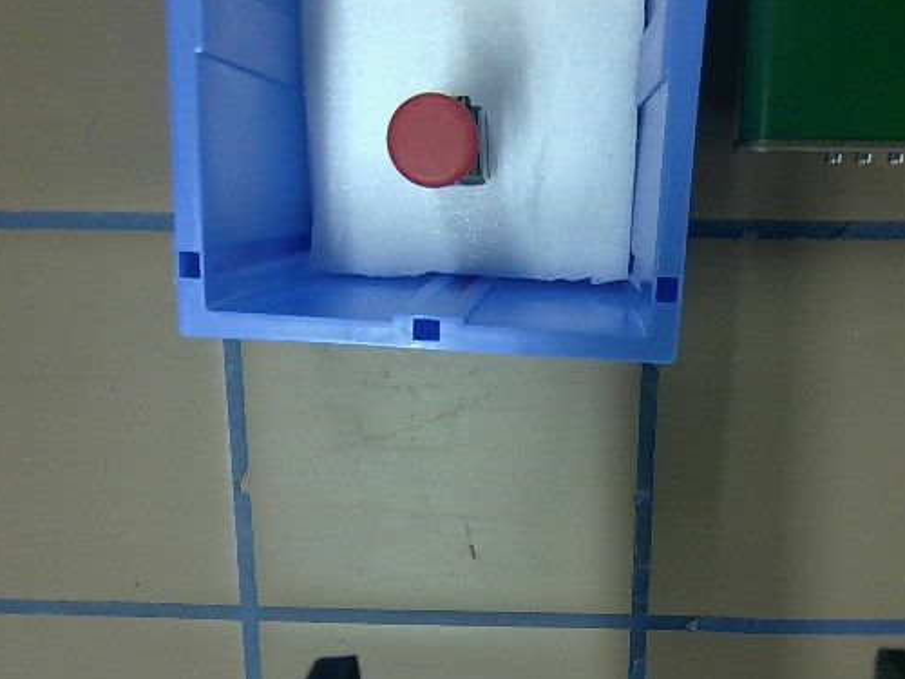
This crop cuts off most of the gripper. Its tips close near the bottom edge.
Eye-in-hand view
### How far to the left or right of where the gripper is pointing is the red button seen at (433, 138), in cm? No need to be exact.
Left: 6 cm.

### Up or down from the gripper's aim in the wrist cam: how far to the red button seen at (433, 138), in cm? No need to be exact.
Up: 13 cm.

### I need the approach-axis distance from the fingertips to the red button seen at (433, 138). Give it in cm. No need to be exact.
20 cm.

